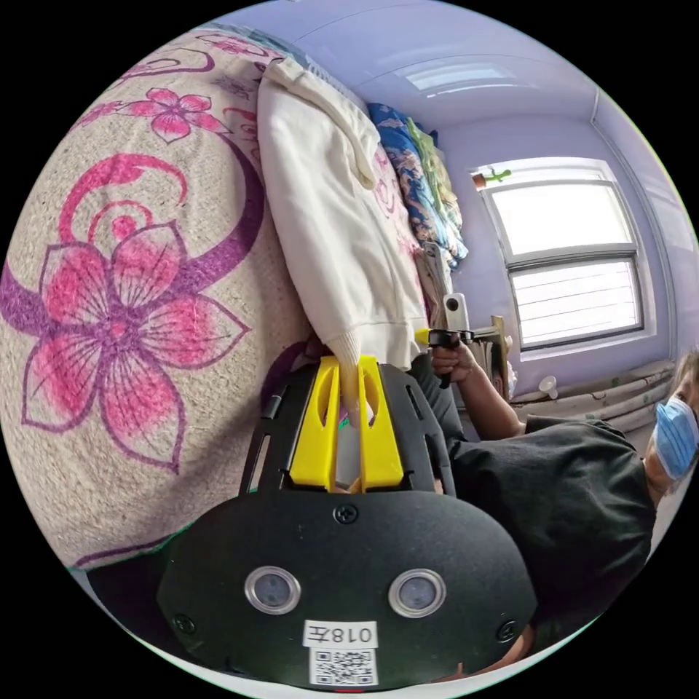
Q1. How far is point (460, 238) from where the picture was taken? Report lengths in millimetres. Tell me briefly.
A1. Roughly 1246 mm from the viewpoint.

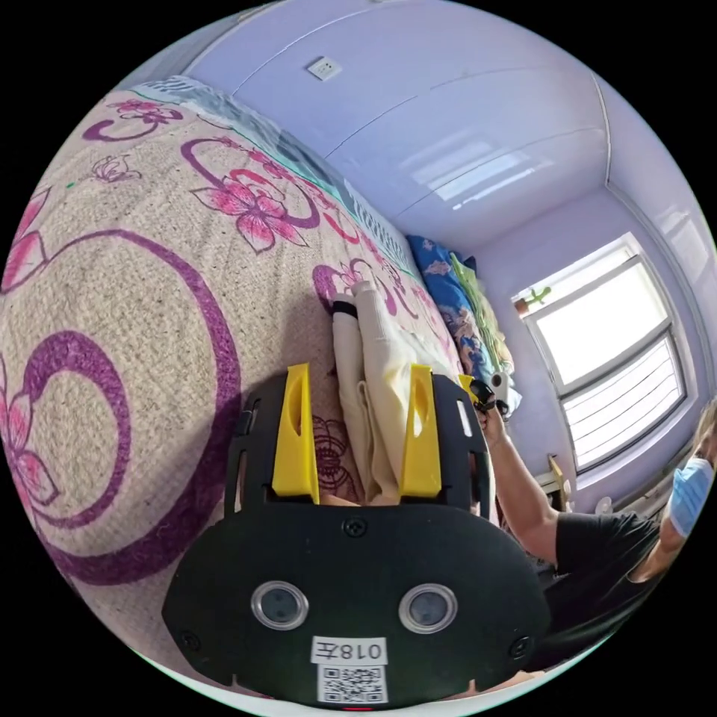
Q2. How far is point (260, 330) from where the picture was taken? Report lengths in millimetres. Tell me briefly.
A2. Roughly 138 mm from the viewpoint.

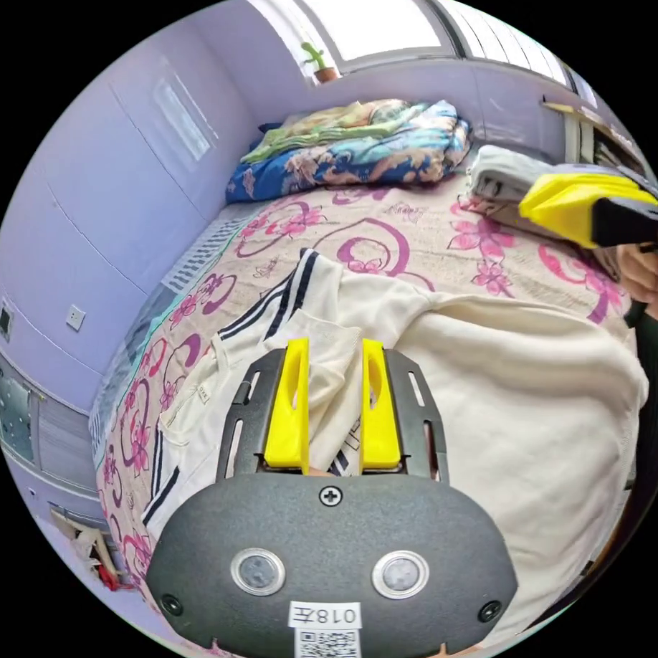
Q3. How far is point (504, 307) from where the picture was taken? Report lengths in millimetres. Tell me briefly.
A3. Roughly 218 mm from the viewpoint.

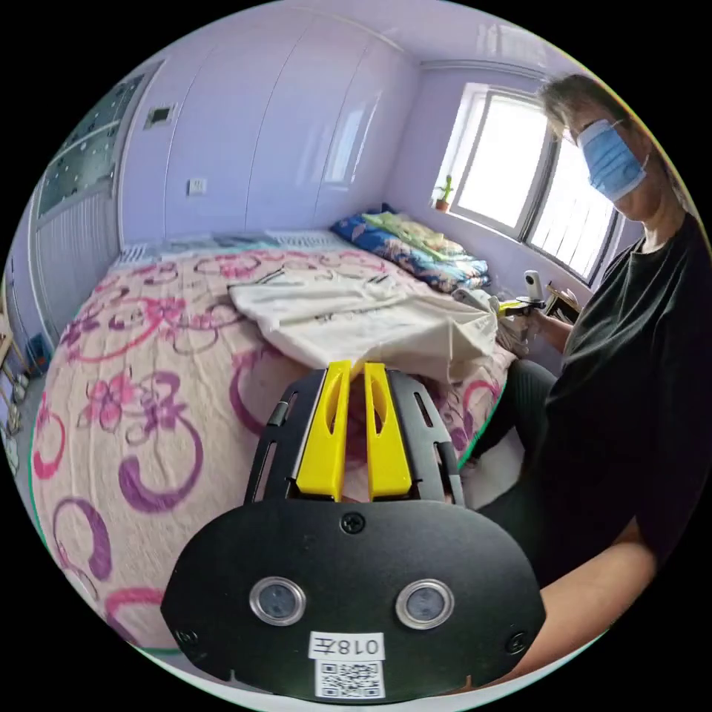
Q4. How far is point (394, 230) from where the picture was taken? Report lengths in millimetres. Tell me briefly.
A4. Roughly 1449 mm from the viewpoint.

